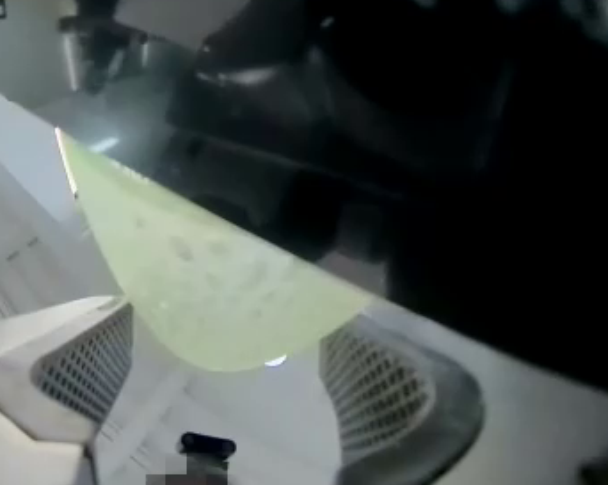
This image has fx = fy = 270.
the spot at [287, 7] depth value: 0.049 meters
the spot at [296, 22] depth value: 0.051 meters
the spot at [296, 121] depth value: 0.062 meters
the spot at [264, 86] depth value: 0.059 meters
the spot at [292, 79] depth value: 0.058 meters
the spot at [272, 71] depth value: 0.057 meters
